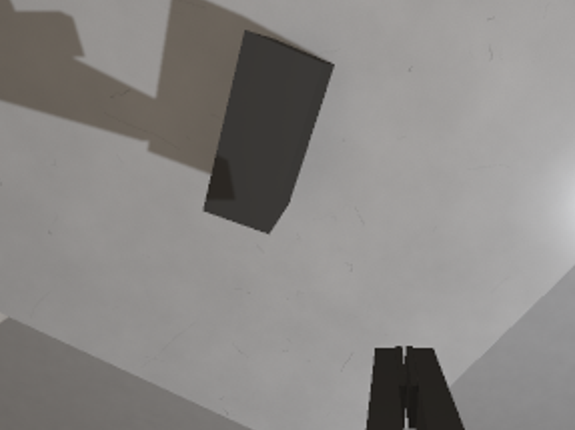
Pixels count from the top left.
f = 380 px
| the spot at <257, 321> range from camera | 283 mm. |
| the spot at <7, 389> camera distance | 1862 mm. |
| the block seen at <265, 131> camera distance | 181 mm. |
